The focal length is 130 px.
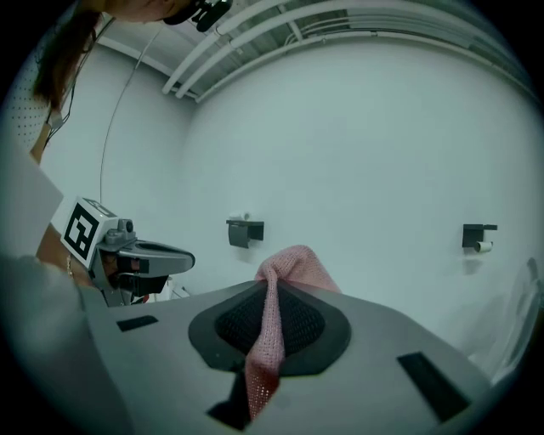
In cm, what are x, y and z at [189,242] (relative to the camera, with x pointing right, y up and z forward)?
(-74.6, -22.9, 102.3)

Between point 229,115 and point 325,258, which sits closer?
point 325,258

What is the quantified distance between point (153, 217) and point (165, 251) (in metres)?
1.376

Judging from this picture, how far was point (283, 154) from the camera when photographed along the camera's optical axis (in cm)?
63.3

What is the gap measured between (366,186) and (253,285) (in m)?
0.557

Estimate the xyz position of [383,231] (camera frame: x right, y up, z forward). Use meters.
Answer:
(0.427, -0.056, 0.408)

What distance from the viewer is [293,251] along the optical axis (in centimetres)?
11.9

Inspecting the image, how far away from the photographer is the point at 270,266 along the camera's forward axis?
0.353ft

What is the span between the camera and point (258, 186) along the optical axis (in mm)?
694

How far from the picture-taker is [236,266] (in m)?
0.739

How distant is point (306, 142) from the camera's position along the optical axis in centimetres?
57.7

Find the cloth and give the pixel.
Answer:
(274, 317)

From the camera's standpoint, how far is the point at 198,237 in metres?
0.954

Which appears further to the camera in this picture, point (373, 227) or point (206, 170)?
point (206, 170)

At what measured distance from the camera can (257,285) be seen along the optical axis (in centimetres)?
9.5

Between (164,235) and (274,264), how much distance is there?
5.083 feet

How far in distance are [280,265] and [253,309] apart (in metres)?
0.043

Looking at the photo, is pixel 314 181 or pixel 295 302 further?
pixel 314 181
